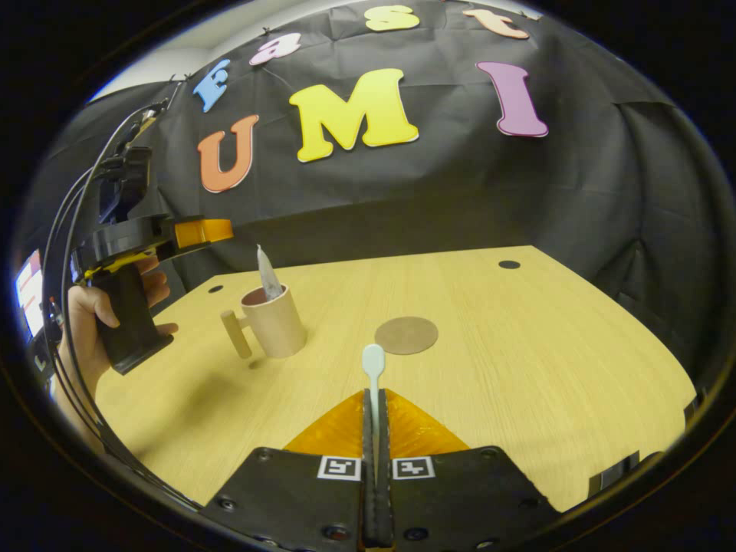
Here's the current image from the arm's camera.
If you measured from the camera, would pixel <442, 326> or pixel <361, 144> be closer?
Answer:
pixel <442, 326>
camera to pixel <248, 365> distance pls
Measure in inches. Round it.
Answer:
12 in
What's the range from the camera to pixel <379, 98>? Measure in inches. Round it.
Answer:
21 in
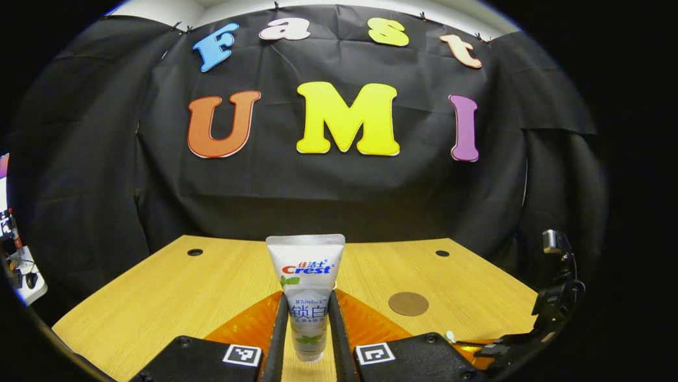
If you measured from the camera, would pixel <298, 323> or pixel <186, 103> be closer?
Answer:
pixel <298, 323>
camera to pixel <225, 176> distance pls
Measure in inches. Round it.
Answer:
25 in
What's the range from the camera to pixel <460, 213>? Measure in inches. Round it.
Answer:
29 in
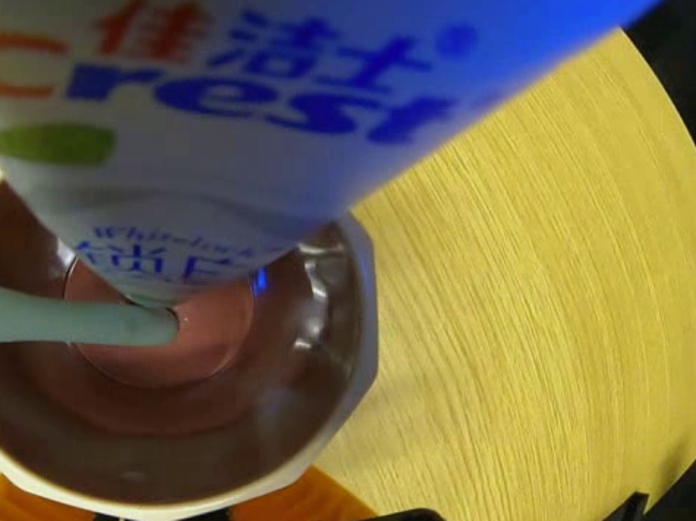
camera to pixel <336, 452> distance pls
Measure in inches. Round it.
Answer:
9 in
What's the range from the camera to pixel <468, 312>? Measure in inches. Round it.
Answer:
11 in
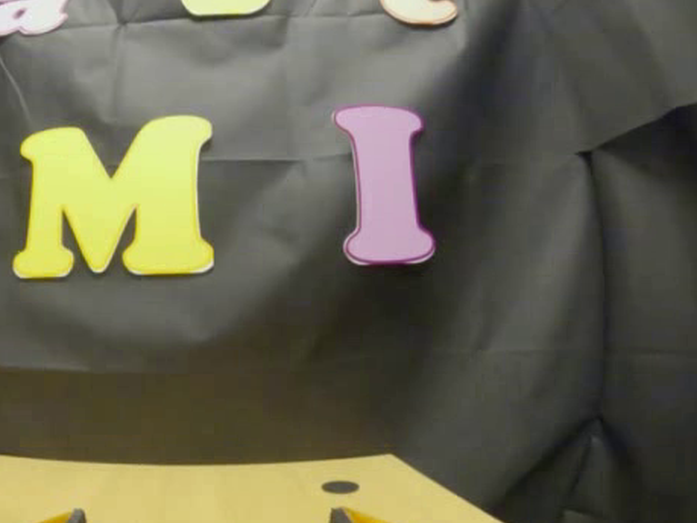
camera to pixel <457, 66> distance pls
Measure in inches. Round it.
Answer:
36 in
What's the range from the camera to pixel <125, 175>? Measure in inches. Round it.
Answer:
31 in
